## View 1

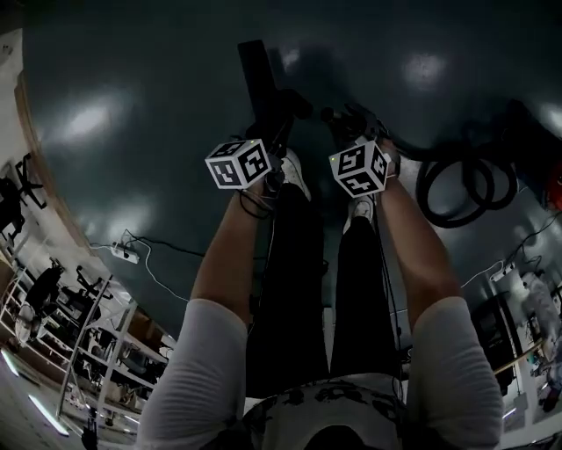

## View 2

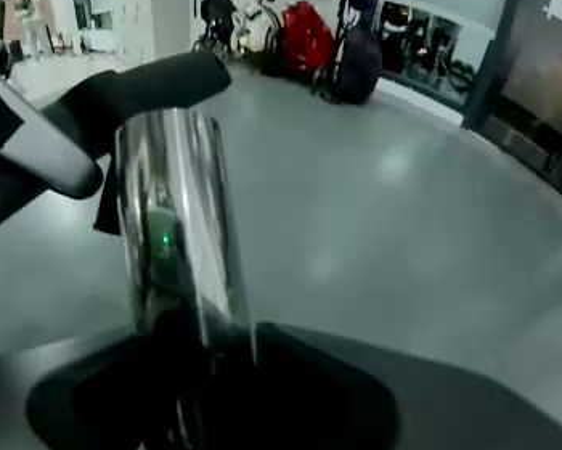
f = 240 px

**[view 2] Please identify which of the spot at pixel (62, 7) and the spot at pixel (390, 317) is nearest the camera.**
the spot at pixel (390, 317)

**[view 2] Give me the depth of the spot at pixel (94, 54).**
2.796 metres

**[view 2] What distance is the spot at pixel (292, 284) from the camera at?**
0.493 metres

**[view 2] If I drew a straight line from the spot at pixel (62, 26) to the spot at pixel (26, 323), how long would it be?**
6.881 metres

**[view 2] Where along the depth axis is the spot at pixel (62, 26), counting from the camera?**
2.915 metres

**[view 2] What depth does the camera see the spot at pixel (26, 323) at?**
0.269 metres

